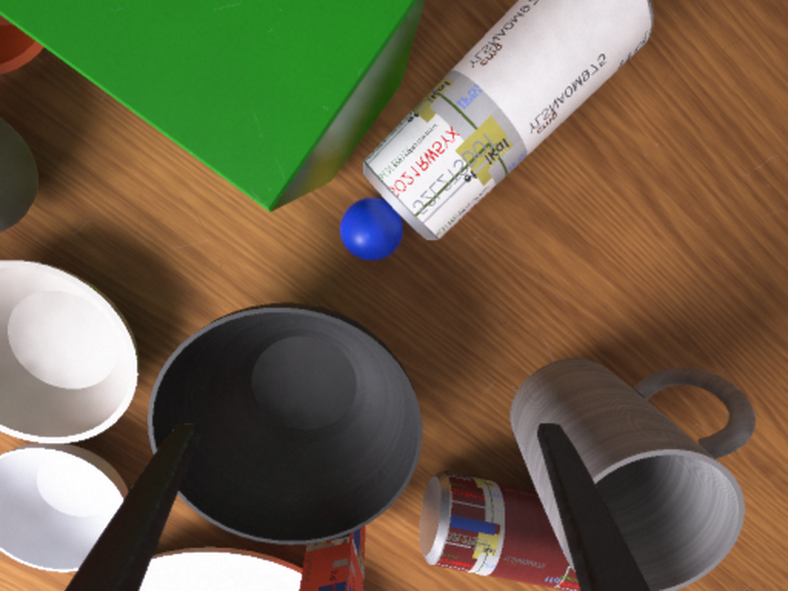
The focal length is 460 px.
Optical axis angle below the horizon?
73 deg
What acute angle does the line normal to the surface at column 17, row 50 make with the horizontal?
42 deg
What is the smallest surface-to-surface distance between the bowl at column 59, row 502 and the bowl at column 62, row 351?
0.2 inches
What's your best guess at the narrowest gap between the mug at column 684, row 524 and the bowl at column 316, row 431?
2.4 inches
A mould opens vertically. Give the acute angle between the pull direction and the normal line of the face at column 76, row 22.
0 deg
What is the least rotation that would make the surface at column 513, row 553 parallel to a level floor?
15 deg
